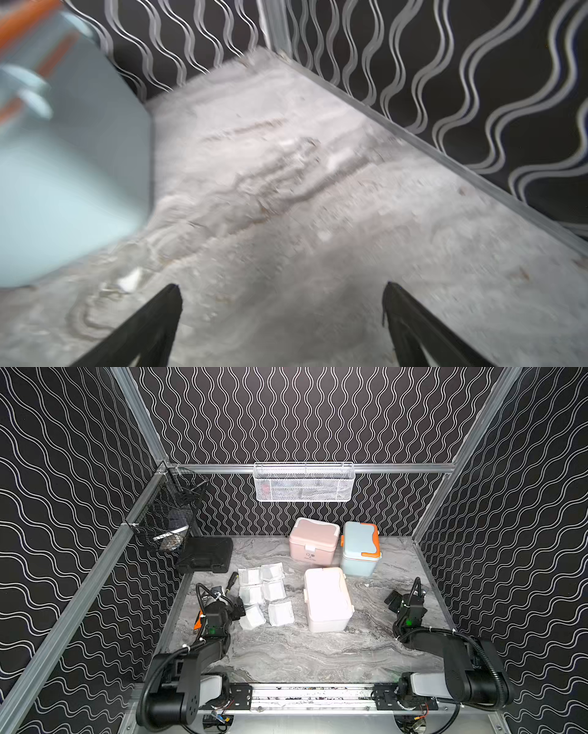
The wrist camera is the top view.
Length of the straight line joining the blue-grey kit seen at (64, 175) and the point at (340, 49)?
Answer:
About 32.9 centimetres
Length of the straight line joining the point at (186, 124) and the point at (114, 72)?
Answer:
About 10.0 centimetres
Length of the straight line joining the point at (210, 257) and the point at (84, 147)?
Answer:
About 13.1 centimetres
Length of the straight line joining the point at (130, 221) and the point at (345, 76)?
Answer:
About 31.8 centimetres
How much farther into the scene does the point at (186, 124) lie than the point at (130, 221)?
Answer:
About 11.2 centimetres
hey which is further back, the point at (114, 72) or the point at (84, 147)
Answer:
The point at (114, 72)
